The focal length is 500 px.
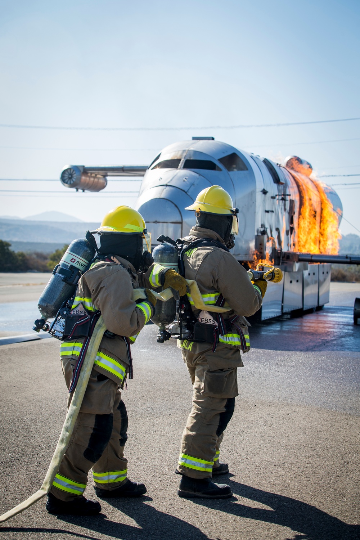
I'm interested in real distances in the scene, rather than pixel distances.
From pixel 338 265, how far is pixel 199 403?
199 ft

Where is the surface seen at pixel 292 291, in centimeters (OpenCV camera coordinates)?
(296, 56, 1309)

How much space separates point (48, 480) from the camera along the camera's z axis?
10.2 ft

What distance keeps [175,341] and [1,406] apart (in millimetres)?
4794

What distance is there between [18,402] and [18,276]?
26932mm

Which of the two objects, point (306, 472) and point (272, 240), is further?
point (272, 240)

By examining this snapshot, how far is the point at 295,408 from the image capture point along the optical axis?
5.61m

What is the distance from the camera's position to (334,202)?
1741 centimetres

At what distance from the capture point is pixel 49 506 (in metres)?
3.28

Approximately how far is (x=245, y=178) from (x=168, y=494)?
814 cm

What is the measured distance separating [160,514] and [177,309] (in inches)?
64.1

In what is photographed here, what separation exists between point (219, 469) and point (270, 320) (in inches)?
382

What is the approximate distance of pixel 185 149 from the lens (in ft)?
35.9

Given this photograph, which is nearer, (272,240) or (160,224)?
(160,224)

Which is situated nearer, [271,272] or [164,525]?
[164,525]

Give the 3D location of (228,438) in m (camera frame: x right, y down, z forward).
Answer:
(0.45, 1.59, 4.67)

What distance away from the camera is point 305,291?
1409cm

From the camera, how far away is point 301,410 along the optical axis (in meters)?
5.55

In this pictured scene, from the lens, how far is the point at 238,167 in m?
10.9

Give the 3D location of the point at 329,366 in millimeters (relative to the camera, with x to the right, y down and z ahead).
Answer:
(2352, 1514, 7801)

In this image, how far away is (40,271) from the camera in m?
42.0

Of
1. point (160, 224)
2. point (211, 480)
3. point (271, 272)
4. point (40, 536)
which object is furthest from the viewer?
point (160, 224)

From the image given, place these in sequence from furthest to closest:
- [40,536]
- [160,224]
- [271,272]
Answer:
[160,224], [271,272], [40,536]
